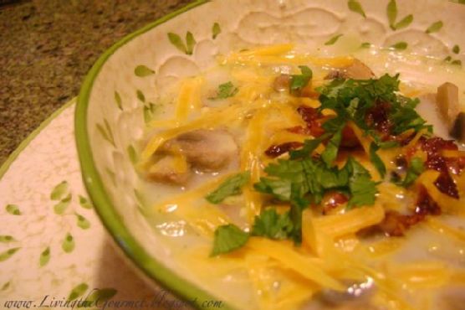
* **width across the chopped cilantro at (x=315, y=184) (inches):** 1.3
* **the bacon bit at (x=441, y=163) distance to camera (inches):** 10.5
